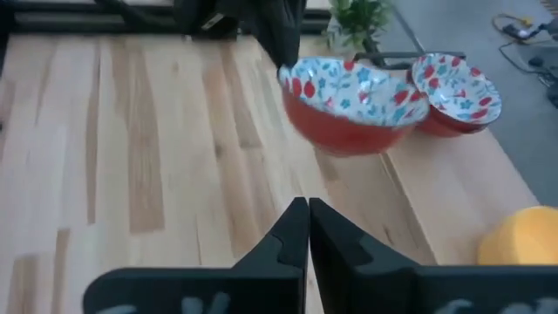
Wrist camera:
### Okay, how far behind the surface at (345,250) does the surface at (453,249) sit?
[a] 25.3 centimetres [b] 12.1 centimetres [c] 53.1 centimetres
[a]

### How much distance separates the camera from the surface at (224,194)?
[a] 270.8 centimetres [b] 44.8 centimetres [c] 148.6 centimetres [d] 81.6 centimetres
[b]

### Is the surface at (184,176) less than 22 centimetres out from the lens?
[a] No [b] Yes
[a]

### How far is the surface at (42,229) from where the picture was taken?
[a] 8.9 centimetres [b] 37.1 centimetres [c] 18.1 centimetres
[b]

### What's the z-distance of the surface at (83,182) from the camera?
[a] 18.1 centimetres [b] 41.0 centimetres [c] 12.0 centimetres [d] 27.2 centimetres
[b]

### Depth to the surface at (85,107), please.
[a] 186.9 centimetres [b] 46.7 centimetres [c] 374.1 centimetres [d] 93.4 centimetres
[b]

